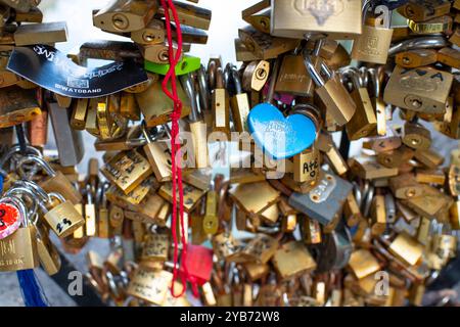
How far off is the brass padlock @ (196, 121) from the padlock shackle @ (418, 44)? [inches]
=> Approx. 6.8 inches.
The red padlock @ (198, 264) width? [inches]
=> Approx. 1.3 inches.
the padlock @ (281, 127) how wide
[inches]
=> Approx. 1.8 inches.
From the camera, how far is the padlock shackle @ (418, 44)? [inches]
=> Approx. 26.0 inches.
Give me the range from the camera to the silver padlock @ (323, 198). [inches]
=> Approx. 28.3 inches.
